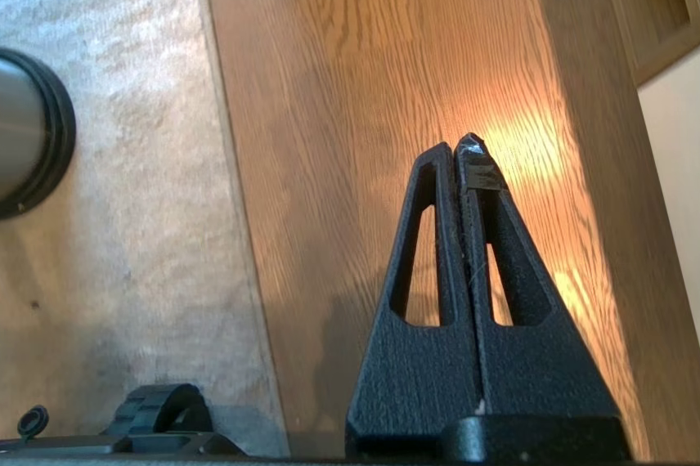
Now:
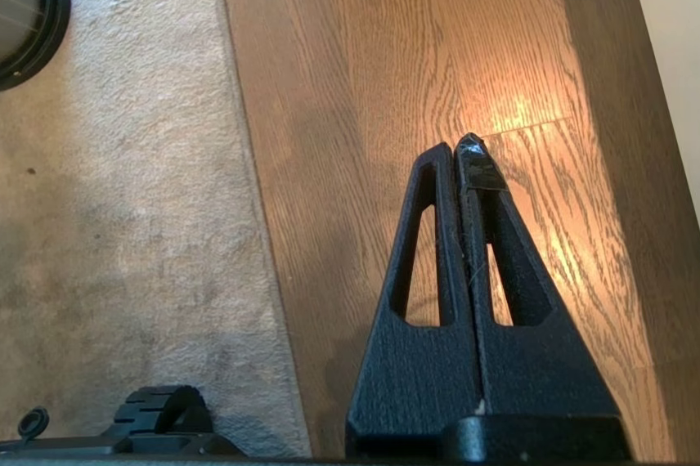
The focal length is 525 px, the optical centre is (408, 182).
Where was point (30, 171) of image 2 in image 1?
[34, 304]
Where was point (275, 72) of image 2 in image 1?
[283, 209]
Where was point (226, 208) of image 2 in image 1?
[233, 348]
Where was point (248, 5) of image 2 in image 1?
[255, 139]
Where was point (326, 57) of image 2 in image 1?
[335, 195]
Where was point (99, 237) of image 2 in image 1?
[103, 373]
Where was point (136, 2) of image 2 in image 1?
[142, 132]
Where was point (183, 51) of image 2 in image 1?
[190, 185]
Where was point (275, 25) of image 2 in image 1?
[284, 161]
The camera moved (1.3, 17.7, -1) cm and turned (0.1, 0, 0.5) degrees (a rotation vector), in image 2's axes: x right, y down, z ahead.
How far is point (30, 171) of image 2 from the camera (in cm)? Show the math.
Same point in image 1: (34, 304)
Lens distortion: small
With the camera's turn undone = (34, 304) rotated by (-0.1, 0, -0.5) degrees = (35, 308)
Disparity in y = 308 - 171 = 137 px
Pixels from centre = 308 - 182 = 126 px
Depth = (focal length * move down - pixels from centre * move ahead) / disparity = (525 * 17.7 - 126 * (-1)) / 137 = (9292.5 - (-126)) / 137 = 9418.5 / 137 = 68.7 cm
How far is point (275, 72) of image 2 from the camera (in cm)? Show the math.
Same point in image 1: (283, 209)
Lens distortion: small
With the camera's turn undone = (283, 209) rotated by (-0.1, 0, -0.5) degrees = (283, 211)
Disparity in y = 211 - 72 = 139 px
Pixels from centre = 211 - 182 = 29 px
Depth = (focal length * move down - pixels from centre * move ahead) / disparity = (525 * 17.7 - 29 * (-1)) / 139 = (9292.5 - (-29)) / 139 = 9321.5 / 139 = 67.1 cm
